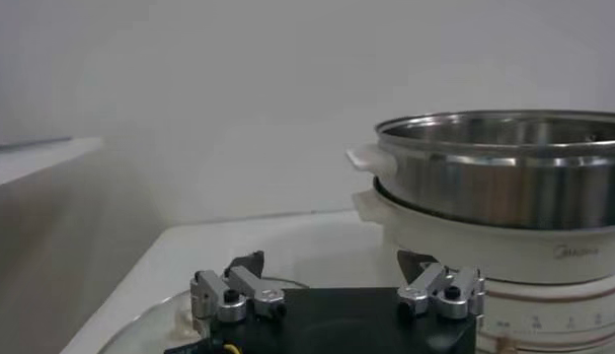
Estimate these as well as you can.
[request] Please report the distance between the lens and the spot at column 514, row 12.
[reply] About 25.8 inches from the camera.
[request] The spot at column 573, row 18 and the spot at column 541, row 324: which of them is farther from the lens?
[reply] The spot at column 573, row 18, by depth.
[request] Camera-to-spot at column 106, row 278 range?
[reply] The spot at column 106, row 278 sits about 29.9 inches away.
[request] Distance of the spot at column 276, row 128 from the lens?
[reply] About 27.2 inches from the camera.
